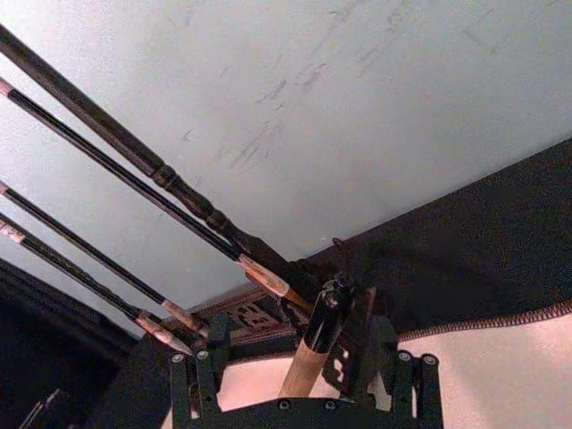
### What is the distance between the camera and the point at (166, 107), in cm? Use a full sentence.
The estimated depth of the point at (166, 107) from the camera is 38.2 cm.

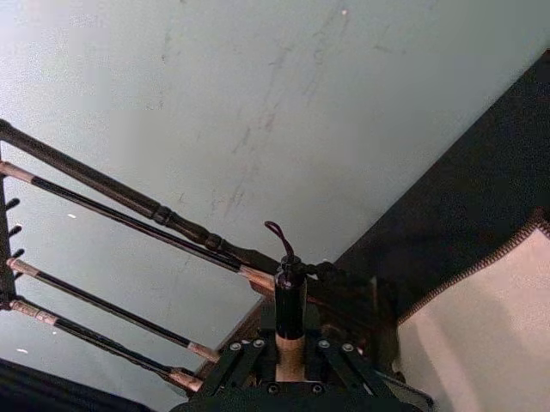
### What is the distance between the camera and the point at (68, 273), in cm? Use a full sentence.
The estimated depth of the point at (68, 273) from the camera is 60.1 cm.

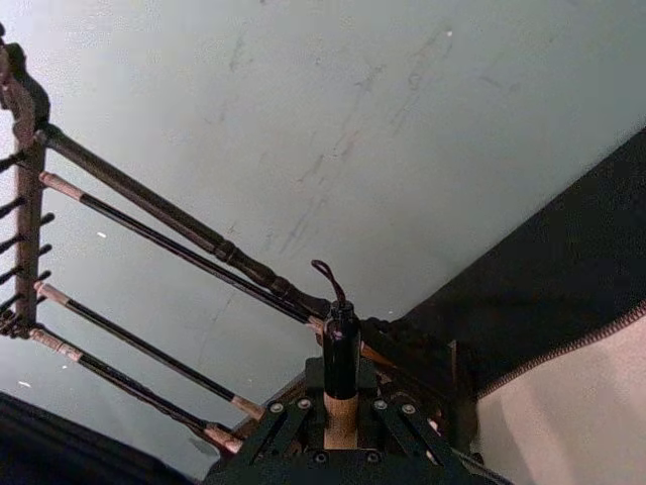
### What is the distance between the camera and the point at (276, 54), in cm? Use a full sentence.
The estimated depth of the point at (276, 54) from the camera is 32.2 cm.

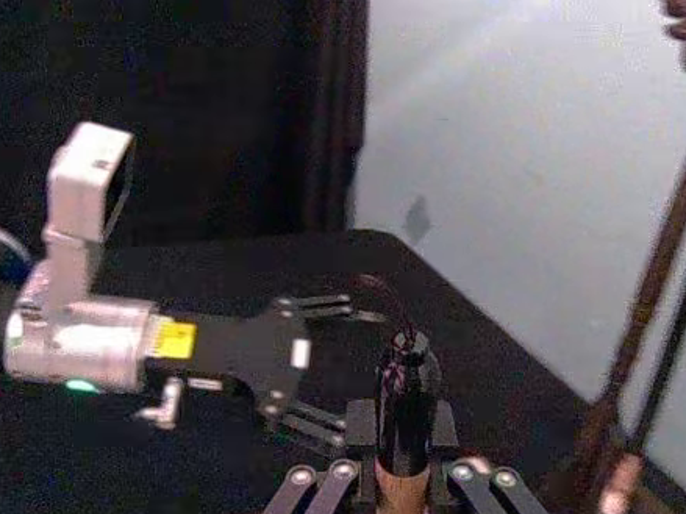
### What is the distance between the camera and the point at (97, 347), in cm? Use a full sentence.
The estimated depth of the point at (97, 347) from the camera is 36.5 cm.

